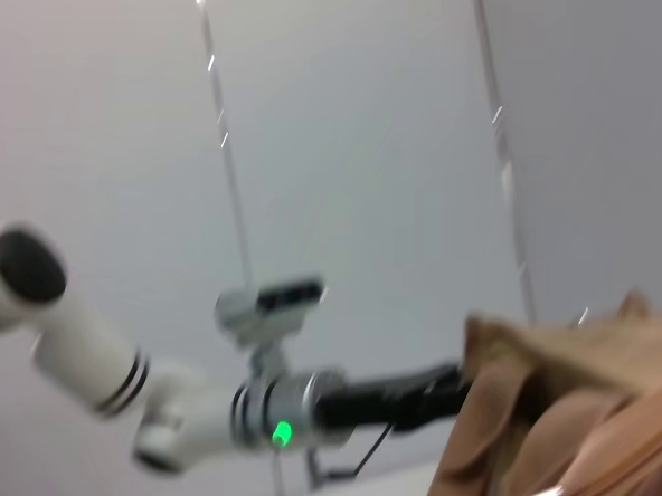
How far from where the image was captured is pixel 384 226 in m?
0.992

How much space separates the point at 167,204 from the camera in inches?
35.89

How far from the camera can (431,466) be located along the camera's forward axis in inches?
39.14

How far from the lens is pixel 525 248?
3.288 feet

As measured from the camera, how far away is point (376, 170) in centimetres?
99.3

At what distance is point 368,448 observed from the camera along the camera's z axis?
3.193 ft

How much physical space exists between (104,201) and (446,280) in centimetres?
49.7

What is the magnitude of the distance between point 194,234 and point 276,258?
118mm

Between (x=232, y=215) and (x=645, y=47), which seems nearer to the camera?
(x=645, y=47)

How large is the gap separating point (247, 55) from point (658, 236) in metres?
0.579

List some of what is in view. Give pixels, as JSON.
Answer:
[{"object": "bag", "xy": [577, 411]}]

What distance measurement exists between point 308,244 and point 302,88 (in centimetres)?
22.2

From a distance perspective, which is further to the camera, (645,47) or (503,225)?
(503,225)

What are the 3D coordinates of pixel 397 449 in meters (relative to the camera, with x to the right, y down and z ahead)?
(0.097, 0.293, 0.987)

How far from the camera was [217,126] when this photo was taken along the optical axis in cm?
93.4

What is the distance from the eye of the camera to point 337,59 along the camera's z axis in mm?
983

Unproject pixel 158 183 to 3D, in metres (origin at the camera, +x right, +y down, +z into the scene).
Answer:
(-0.231, -0.086, 0.910)
